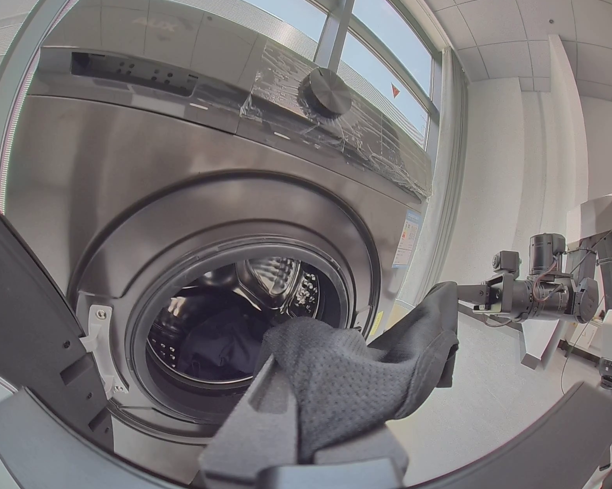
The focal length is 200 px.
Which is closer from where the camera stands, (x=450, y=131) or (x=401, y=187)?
(x=401, y=187)

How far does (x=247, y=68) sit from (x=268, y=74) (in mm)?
21

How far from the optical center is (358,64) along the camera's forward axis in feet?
3.350

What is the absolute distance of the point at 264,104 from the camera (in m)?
0.156

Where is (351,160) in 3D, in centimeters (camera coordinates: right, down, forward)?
(5.7, -10.3, 23.5)

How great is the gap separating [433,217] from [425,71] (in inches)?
61.87

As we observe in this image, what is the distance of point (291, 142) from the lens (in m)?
0.188

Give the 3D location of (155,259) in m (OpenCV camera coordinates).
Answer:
(-0.138, 0.016, 0.160)

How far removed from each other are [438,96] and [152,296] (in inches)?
105.15

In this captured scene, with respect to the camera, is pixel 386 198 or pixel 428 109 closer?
pixel 386 198

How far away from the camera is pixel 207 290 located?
1.560ft

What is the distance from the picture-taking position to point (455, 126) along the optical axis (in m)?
1.577

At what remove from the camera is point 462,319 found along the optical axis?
166.6 cm

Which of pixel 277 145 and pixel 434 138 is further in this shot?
pixel 434 138

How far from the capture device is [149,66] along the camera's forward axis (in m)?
0.097

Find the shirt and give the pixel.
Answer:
(361, 381)

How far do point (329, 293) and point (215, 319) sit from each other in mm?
314

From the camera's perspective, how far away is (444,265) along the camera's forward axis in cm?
203.0
